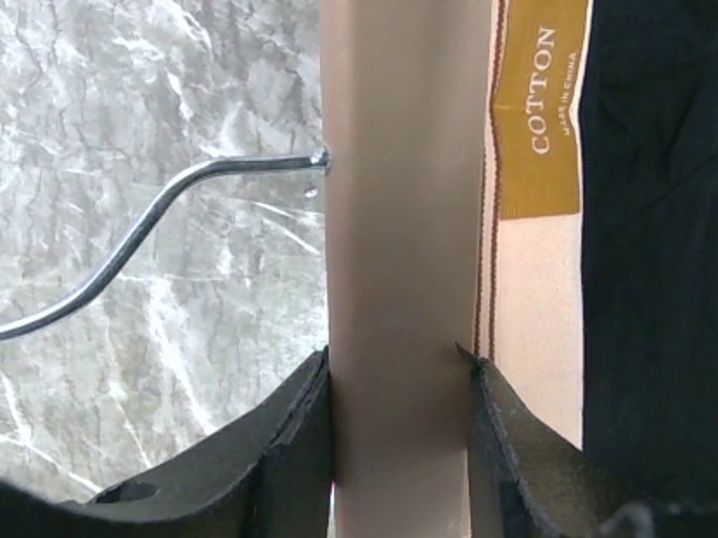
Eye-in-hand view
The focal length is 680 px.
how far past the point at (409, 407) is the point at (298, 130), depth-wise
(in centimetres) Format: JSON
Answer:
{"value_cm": 15.4}
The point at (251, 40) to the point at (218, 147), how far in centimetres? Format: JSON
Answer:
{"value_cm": 4.2}
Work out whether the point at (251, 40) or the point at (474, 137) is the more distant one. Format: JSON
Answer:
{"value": "point at (251, 40)"}
